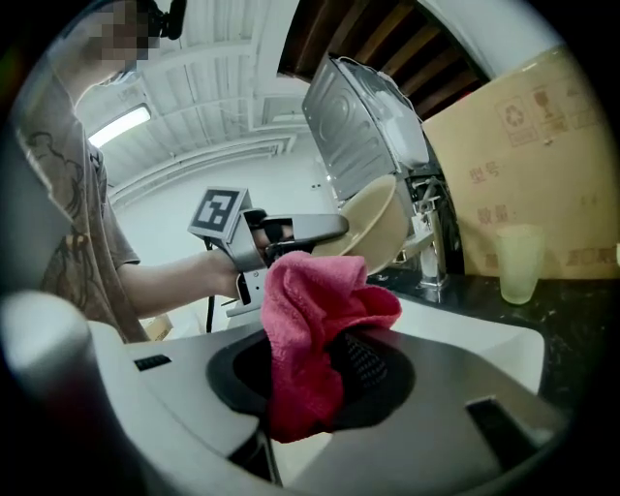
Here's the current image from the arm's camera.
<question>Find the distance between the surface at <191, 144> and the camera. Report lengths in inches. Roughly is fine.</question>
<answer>61 in</answer>
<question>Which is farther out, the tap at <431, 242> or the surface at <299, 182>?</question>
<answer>The surface at <299, 182></answer>
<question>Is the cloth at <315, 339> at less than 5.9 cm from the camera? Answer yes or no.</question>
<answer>No</answer>
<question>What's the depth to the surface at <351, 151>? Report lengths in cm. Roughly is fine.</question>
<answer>68 cm</answer>
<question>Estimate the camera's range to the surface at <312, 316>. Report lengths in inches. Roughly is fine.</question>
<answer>3 in</answer>
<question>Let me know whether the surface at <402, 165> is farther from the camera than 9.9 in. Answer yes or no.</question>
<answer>Yes</answer>
